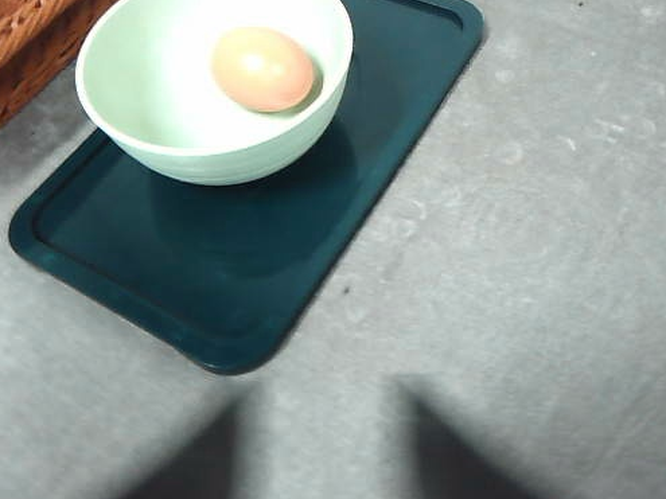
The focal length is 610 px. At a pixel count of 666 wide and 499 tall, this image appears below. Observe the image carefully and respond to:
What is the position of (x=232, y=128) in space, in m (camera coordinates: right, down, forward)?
(-0.057, -0.068, 0.341)

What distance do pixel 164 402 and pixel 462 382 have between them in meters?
0.132

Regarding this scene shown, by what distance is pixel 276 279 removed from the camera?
293mm

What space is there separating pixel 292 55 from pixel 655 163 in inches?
7.73

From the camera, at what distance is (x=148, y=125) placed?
0.318 meters

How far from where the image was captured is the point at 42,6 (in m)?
0.311

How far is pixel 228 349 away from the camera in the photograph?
27.3cm

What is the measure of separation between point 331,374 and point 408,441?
0.144 ft

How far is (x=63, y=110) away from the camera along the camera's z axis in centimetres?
36.7

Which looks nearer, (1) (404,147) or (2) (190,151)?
(2) (190,151)

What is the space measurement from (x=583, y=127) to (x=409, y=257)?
0.407 feet

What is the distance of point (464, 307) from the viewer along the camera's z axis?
0.934 feet

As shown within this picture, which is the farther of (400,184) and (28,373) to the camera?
(400,184)

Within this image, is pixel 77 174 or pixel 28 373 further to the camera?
pixel 77 174

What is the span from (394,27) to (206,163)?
0.175 m

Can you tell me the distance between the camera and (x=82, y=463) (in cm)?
26.0

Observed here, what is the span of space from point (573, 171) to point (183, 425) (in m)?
0.272

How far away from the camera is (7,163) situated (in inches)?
13.73

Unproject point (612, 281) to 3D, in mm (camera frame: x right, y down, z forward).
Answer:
(130, 15, 286)

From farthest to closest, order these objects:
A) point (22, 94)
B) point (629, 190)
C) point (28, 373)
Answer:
point (22, 94), point (629, 190), point (28, 373)

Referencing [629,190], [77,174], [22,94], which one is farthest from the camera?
[22,94]

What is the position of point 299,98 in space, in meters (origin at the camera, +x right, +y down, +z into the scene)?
(-0.018, -0.081, 0.326)

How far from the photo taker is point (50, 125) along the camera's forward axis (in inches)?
14.23
